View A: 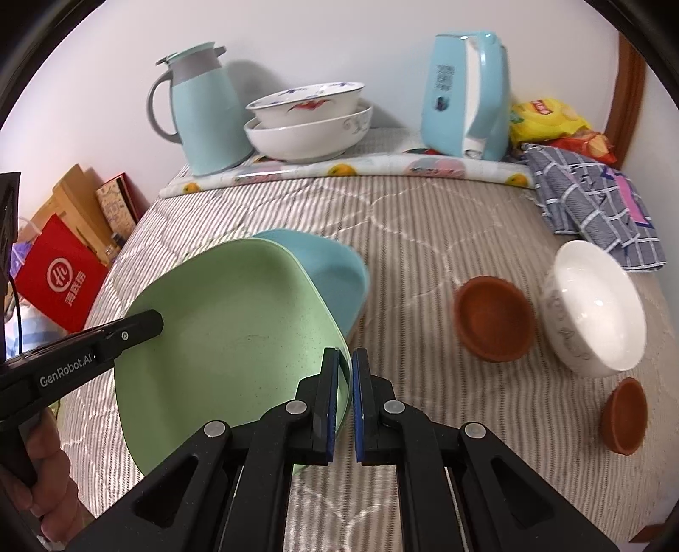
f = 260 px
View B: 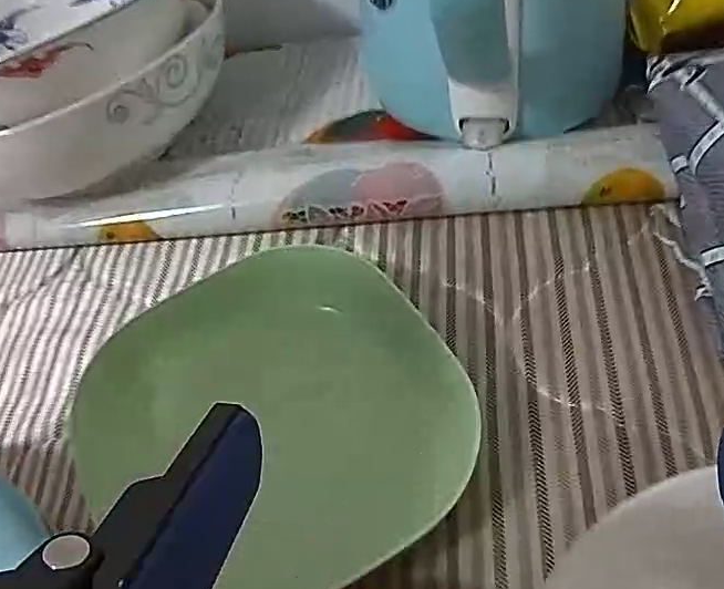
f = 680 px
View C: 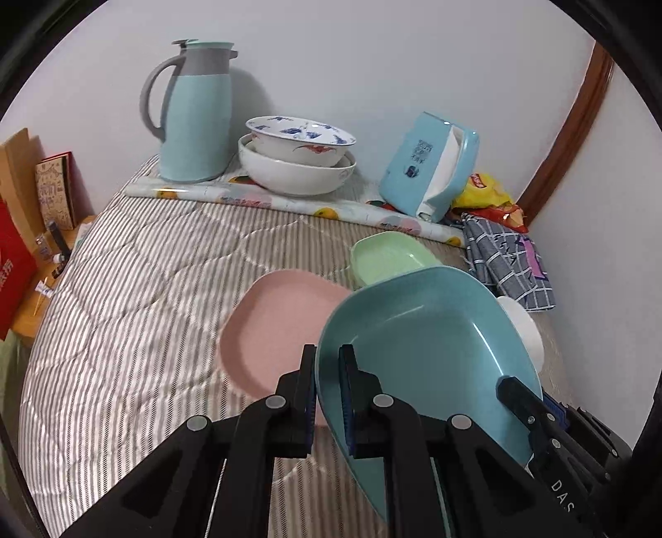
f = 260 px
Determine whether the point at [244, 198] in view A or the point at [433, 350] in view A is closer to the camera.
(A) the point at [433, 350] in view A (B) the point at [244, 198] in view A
A
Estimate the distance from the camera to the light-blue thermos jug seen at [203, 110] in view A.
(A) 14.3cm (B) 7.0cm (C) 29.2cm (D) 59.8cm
C
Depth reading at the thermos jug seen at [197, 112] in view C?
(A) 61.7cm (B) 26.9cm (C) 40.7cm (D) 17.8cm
B
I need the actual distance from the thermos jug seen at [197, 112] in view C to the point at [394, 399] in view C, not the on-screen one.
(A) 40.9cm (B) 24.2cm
A
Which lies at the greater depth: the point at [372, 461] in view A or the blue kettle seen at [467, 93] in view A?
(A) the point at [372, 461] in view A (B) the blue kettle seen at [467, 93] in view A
B
